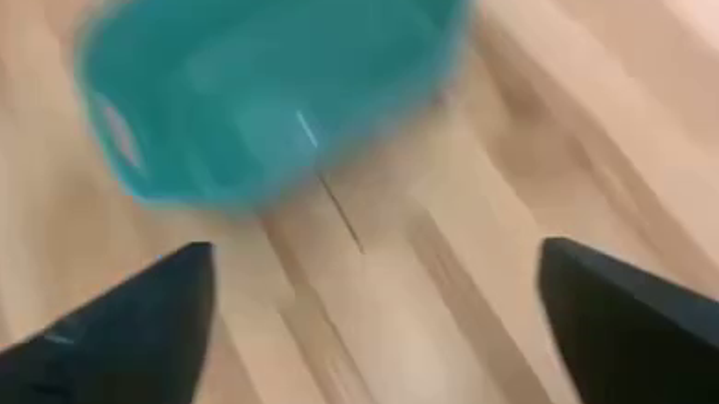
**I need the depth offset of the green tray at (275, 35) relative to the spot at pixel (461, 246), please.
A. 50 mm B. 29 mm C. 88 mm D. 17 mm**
A

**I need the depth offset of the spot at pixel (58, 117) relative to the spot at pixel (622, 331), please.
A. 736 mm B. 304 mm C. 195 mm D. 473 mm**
B

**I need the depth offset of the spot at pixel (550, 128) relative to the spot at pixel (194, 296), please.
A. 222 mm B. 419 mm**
A

